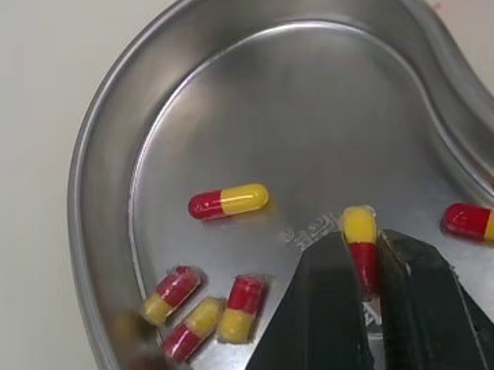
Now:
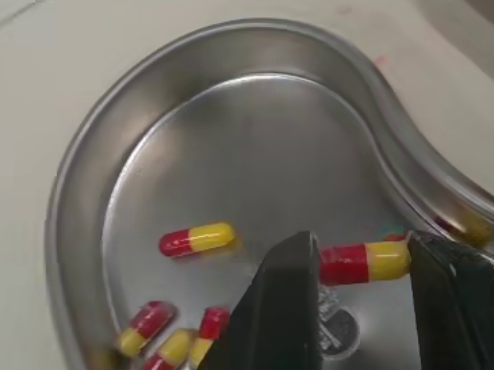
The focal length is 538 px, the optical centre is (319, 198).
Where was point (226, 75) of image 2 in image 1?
[265, 22]
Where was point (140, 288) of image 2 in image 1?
[167, 252]
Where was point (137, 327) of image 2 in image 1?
[163, 294]
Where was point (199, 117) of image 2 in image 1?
[234, 69]
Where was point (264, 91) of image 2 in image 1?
[305, 40]
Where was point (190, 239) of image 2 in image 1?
[221, 201]
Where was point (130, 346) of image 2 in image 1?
[156, 314]
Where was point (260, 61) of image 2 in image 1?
[301, 7]
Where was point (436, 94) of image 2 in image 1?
out of view
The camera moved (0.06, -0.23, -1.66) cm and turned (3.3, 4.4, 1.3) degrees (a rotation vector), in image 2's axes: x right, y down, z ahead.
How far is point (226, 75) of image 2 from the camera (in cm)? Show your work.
In image 1: (265, 22)
Lens distortion: small
Without the rotation = (265, 22) rotated by (-3.3, -4.4, -1.3) degrees = (221, 56)
Shift in y = 56 - 75 = -19 px
Pixels from centre = 56 - 198 = -142 px
Depth = (focal length * move down - pixels from centre * move ahead) / shift = (538 * (-0.23) - (-142) * (-1.66)) / (-19) = (-123.74 - 235.72) / (-19) = -359.46 / (-19) = 18.9 cm
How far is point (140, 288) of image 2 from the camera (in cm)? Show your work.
In image 1: (167, 252)
Lens distortion: small
Without the rotation = (167, 252) rotated by (-3.3, -4.4, -1.3) degrees = (122, 289)
Shift in x = 122 - 140 = -18 px
Pixels from centre = 122 - 319 = -197 px
Depth = (focal length * move right - pixels from centre * move ahead) / shift = (538 * 0.06 - (-197) * (-1.66)) / (-18) = (32.28 - 327.02) / (-18) = -294.74 / (-18) = 16.4 cm
